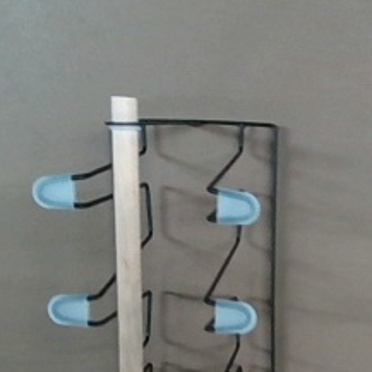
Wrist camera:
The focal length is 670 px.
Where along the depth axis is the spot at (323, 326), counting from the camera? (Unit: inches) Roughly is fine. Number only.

21

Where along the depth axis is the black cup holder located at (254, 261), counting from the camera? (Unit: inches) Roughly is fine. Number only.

21

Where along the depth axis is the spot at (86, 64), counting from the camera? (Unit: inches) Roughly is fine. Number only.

22

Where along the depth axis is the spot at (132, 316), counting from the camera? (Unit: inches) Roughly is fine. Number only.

15

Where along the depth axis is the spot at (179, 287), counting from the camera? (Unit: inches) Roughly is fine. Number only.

22

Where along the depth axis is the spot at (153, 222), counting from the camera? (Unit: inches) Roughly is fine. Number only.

22

